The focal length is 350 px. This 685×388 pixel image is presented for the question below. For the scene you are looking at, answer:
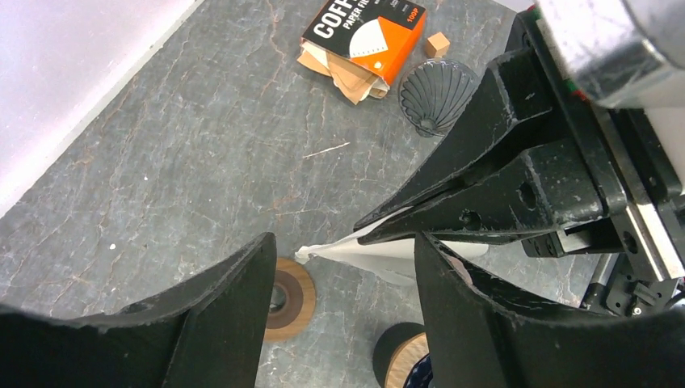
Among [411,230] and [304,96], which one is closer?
[411,230]

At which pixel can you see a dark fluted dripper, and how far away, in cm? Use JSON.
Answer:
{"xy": [439, 94], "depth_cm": 47.0}

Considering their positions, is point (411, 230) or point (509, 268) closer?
point (411, 230)

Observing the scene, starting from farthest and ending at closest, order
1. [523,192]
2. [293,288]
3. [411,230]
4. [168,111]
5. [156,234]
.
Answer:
[168,111] → [156,234] → [293,288] → [411,230] → [523,192]

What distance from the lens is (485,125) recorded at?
11.1 cm

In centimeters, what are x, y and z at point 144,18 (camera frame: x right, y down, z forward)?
(-30.5, -26.4, 52.0)

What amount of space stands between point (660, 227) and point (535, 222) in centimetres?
2.8

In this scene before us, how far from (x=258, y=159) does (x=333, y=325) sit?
0.243m

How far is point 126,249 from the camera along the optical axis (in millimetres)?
452

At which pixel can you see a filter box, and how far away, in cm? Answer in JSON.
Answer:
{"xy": [364, 34], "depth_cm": 48.2}

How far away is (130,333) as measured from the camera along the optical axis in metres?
0.050

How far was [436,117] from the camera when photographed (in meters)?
0.491

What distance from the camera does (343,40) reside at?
47.9cm

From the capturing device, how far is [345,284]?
445mm

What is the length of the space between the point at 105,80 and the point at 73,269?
0.898 feet

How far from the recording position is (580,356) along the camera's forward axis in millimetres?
47

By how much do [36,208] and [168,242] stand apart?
18.8cm

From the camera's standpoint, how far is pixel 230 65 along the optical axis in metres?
0.529

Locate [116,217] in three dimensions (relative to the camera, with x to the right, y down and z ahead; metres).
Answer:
(-0.309, 0.029, 0.463)
